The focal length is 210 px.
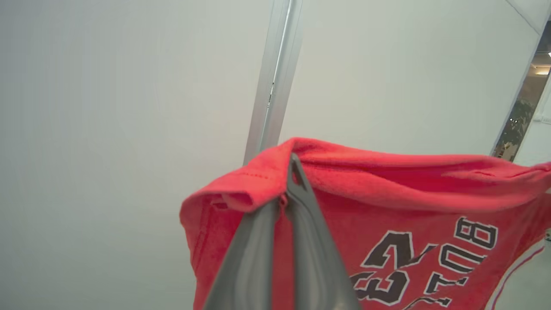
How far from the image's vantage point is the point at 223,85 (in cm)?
40.1

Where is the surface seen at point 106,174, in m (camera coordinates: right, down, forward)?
(-0.308, 0.045, 0.374)

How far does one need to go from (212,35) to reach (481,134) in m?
0.911

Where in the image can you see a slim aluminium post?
[273, 81]

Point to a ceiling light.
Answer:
(541, 72)

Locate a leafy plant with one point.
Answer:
(514, 128)

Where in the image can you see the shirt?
(387,193)

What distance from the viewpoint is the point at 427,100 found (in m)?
0.581

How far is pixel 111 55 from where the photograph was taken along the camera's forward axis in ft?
1.066

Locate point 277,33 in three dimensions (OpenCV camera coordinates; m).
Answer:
(0.003, -0.224, 0.405)

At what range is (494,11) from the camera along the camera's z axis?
0.544 meters

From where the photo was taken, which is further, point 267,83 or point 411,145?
point 411,145

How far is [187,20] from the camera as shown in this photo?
13.70 inches

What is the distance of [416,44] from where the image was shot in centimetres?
51.0

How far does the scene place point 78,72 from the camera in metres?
0.316

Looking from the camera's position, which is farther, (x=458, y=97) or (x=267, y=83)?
(x=458, y=97)

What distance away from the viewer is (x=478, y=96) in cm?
63.5

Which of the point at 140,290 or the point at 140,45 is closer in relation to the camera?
the point at 140,45

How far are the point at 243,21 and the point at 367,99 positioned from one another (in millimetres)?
338

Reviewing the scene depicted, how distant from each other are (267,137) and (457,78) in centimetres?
57.8

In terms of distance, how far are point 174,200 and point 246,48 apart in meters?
0.339
